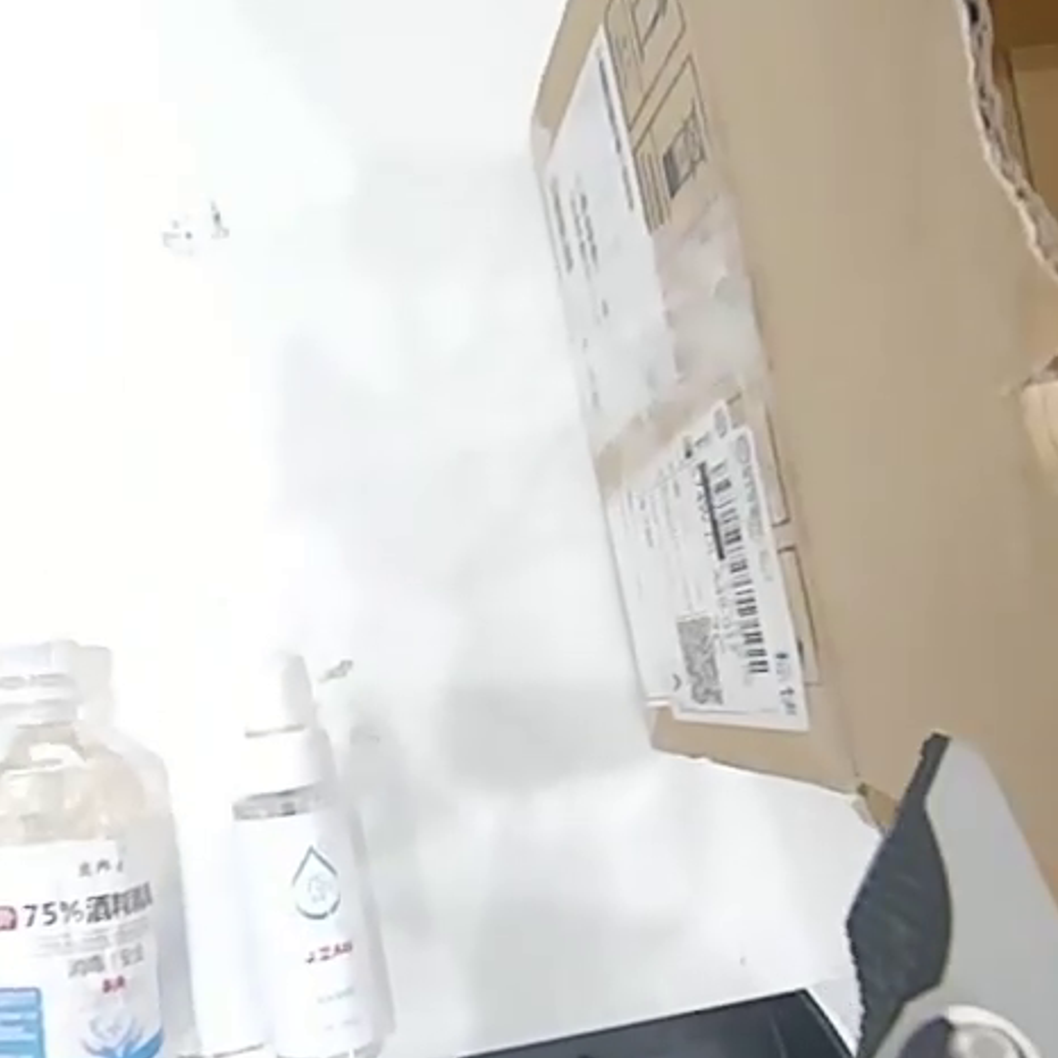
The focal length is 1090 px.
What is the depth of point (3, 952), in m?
0.331
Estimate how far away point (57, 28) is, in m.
0.387
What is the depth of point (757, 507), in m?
0.238
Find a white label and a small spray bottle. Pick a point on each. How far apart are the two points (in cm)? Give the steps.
White label: pixel (64, 961), depth ≈ 33.4 cm
Small spray bottle: pixel (307, 895), depth ≈ 36.0 cm
Offset across the image ≈ 7.5 cm
Depth offset = 36.0 - 33.4 = 2.6 cm
Total distance = √(offset across the image² + depth offset²) = √(7.5² + 2.6²) = 7.9 cm
